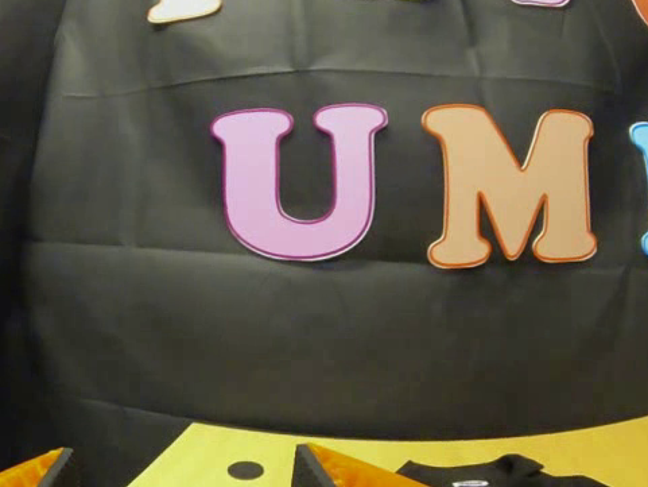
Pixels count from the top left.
**Give the depth of the spot at (333, 27) relative to the camera. Give it in centimetres. Format: JSON**
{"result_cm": 75}

**How far is the spot at (51, 12) from where the picture was taken, in centimetres? Format: JSON**
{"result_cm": 77}

**What distance is the spot at (260, 368) from the camera at, in centimetres? Format: JSON**
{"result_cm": 70}

**At what distance from the camera does the spot at (371, 312) appear, in centimetres? Format: JSON**
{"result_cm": 70}

**please estimate depth for the spot at (508, 329)
Give it in centimetres. Format: JSON**
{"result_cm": 68}

**is the camera less than 41 cm away from the spot at (302, 16)
Format: JSON**
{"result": false}

**Say the depth of the spot at (262, 146). Give it in centimetres. Format: JSON**
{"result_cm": 73}

